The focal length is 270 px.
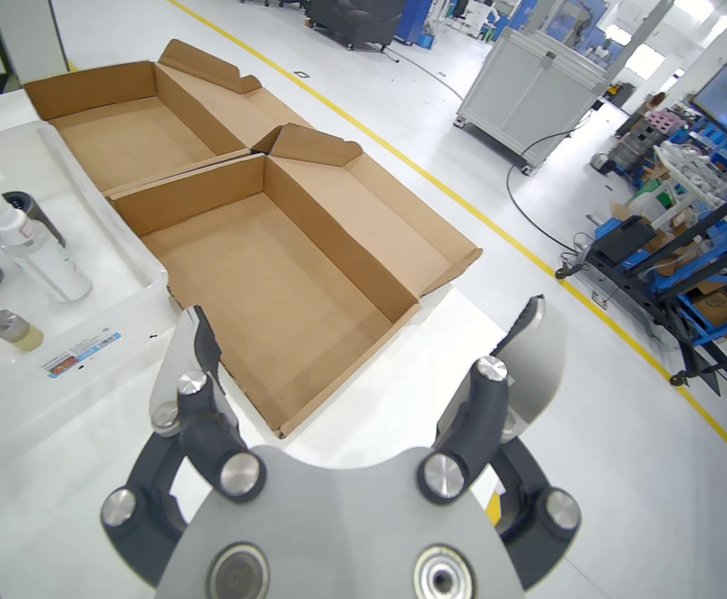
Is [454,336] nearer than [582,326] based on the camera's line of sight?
Yes

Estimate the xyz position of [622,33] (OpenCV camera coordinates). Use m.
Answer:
(2.752, -2.619, 2.340)

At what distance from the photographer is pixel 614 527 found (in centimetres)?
93.2

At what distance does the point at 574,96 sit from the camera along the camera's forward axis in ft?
6.75

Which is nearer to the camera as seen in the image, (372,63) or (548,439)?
(548,439)

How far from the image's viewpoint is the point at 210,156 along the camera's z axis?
0.47 meters

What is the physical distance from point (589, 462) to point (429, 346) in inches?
50.79

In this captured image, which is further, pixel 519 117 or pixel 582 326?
pixel 519 117

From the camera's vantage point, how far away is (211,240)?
38.3 cm

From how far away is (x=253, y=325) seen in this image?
0.34 metres

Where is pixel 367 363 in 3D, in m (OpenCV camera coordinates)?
(0.015, 0.100, 0.359)

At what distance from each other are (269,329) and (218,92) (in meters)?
0.53

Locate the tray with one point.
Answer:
(147, 271)

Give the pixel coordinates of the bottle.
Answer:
[40,250]

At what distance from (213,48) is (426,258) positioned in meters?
2.76

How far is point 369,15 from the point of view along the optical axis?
9.646 feet

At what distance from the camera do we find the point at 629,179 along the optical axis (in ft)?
12.29

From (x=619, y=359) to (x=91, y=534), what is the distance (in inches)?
87.63

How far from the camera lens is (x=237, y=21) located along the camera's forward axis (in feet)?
8.41
